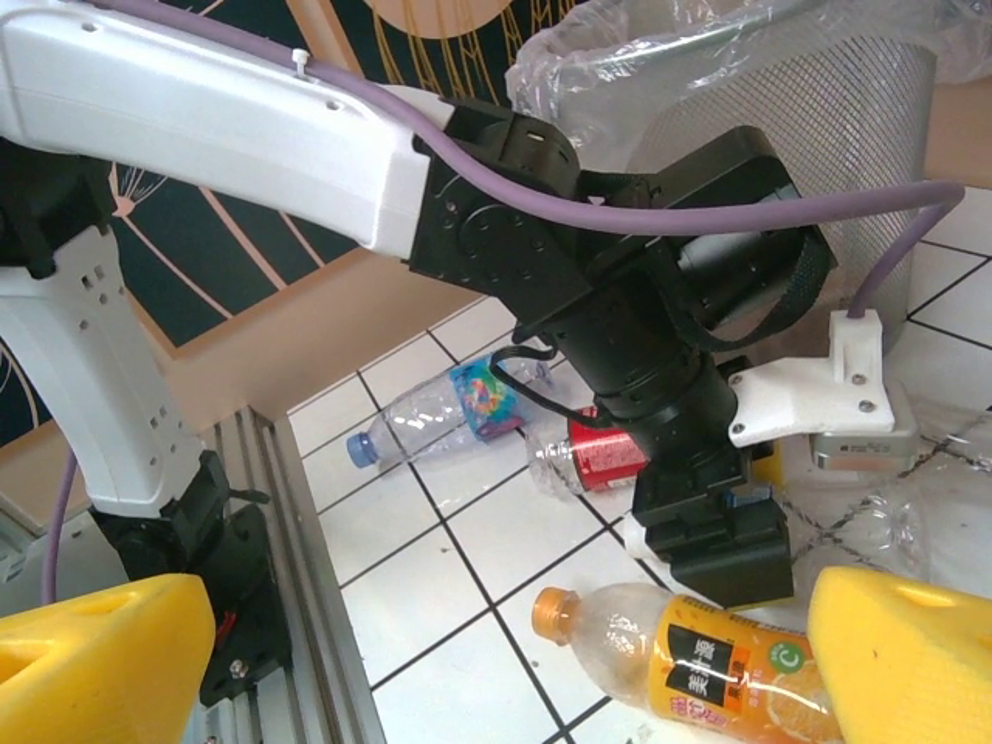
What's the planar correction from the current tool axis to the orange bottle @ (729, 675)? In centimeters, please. right 10.7 centimetres and down 17.9 centimetres
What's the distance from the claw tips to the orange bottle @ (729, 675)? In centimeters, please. 24.3 centimetres
